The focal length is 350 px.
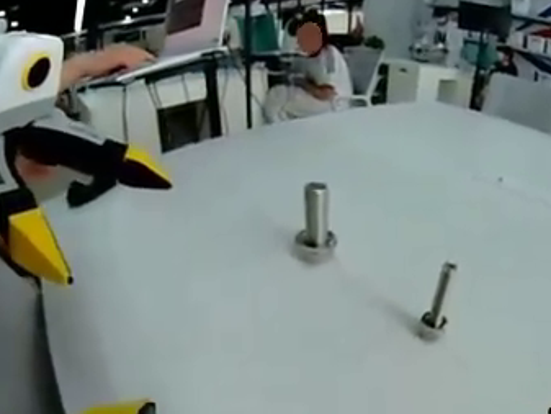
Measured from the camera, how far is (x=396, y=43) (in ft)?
13.82

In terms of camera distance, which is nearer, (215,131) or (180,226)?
(180,226)

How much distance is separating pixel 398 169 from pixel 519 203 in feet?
0.59

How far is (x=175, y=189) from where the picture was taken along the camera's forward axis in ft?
1.51

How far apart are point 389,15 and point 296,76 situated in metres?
3.09

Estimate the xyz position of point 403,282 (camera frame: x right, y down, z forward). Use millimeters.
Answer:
(102, 60, 261)

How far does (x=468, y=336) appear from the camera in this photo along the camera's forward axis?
0.20m

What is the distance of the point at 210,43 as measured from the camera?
73.8 cm

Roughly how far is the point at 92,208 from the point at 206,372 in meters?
0.34

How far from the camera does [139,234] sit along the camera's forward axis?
0.36m

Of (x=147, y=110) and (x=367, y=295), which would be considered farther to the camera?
(x=147, y=110)

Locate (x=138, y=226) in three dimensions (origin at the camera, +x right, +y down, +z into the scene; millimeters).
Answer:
(-159, 18, 377)

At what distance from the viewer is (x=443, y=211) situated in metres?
0.36

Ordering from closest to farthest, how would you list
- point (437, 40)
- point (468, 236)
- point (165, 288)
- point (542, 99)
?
point (165, 288) < point (468, 236) < point (542, 99) < point (437, 40)

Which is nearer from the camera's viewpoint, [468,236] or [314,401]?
[314,401]

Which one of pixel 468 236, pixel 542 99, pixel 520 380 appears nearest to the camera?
pixel 520 380

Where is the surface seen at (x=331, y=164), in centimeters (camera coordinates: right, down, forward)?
(8.0, -6.3, 50.4)

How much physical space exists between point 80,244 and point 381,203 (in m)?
0.35

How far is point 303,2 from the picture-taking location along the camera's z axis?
4.81 metres

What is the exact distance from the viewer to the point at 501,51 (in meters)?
3.29

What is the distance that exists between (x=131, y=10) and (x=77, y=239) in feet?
18.27

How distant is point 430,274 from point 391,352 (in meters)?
0.10

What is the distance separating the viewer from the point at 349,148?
57.2 centimetres
